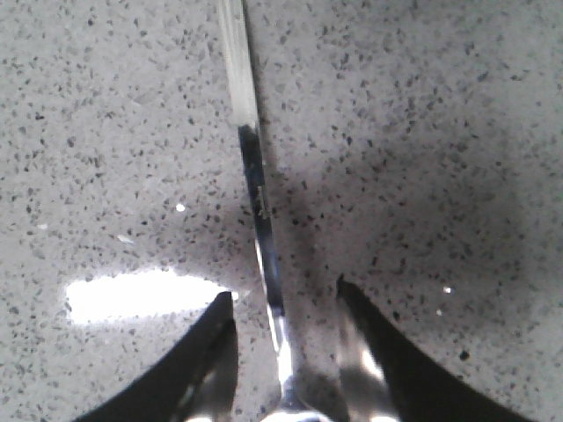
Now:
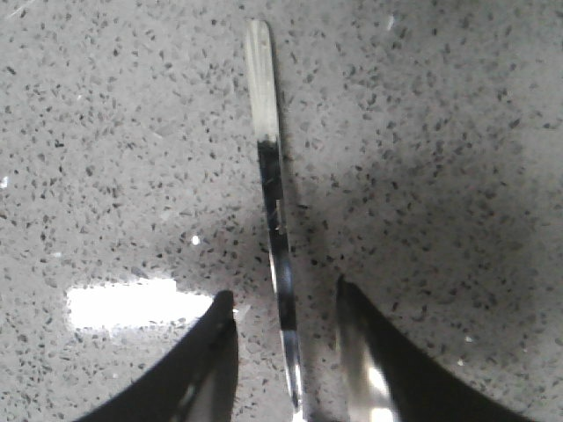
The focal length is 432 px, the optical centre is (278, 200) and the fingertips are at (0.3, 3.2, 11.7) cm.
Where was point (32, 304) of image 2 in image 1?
[22, 276]
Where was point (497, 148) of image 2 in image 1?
[467, 101]
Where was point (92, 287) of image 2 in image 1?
[80, 256]
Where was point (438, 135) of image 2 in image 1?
[410, 91]
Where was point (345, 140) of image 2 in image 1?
[320, 100]
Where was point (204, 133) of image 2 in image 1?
[182, 99]
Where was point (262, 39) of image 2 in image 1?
[235, 12]
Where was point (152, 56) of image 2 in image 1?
[127, 25]
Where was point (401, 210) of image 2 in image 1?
[377, 168]
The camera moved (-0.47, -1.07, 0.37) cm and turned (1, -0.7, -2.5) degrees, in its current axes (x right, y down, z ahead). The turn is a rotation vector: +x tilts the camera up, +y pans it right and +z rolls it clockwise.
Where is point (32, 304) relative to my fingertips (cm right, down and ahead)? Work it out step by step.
In image 1: (22, 276)
Lens distortion: small
Corrected for the turn = (22, 276) rotated by (-1, 0.7, 2.5) degrees = (25, 272)
Disparity in y = 272 - 304 = -32 px
Pixels from centre = 272 - 200 = 72 px
Depth = (focal length * move down - pixels from centre * move ahead) / disparity = (432 * (-1.07) - 72 * 0.37) / (-32) = (-462.24 - 26.64) / (-32) = -488.88 / (-32) = 15.3 cm
Right of the camera = (x - centre x) * depth / focal length = (32 - 278) * 15.3 / 432 = -8.7 cm
Down from the camera = (y - centre y) * depth / focal length = (304 - 200) * 15.3 / 432 = 3.7 cm
From the fingertips = (right, down, depth) - fingertips = (-8.7, 3.7, 15.3) - (0.3, 3.2, 11.7) = (-9.0, 0.5, 3.6) cm
Would the fingertips close on that exact spot? no
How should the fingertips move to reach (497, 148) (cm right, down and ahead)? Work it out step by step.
In image 1: (467, 101)
Lens distortion: small
Corrected for the turn = (467, 101) rotated by (-1, 0.7, 2.5) degrees = (477, 117)
Disparity in y = 117 - 148 = -31 px
Pixels from centre = 117 - 200 = -83 px
Depth = (focal length * move down - pixels from centre * move ahead) / disparity = (432 * (-1.07) - (-83) * 0.37) / (-31) = (-462.24 - (-30.71)) / (-31) = -431.53 / (-31) = 13.9 cm
Right of the camera = (x - centre x) * depth / focal length = (497 - 278) * 13.9 / 432 = 7.0 cm
Down from the camera = (y - centre y) * depth / focal length = (148 - 200) * 13.9 / 432 = -1.7 cm
From the fingertips = (right, down, depth) - fingertips = (7.0, -1.7, 13.9) - (0.3, 3.2, 11.7) = (6.7, -4.9, 2.2) cm
Would the fingertips close on that exact spot? no
